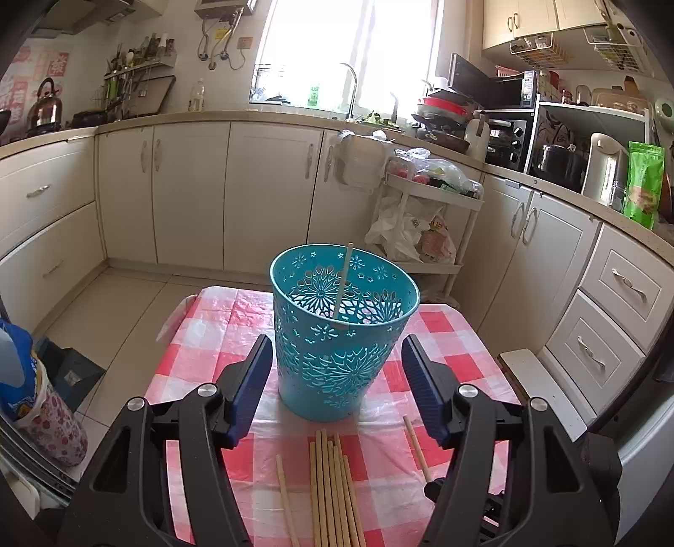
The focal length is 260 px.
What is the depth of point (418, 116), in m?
0.895
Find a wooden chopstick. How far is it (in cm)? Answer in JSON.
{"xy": [279, 462], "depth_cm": 19.7}
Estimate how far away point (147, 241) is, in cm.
102.0
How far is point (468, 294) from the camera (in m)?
1.100
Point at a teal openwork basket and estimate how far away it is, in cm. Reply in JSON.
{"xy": [328, 359], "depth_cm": 19.0}
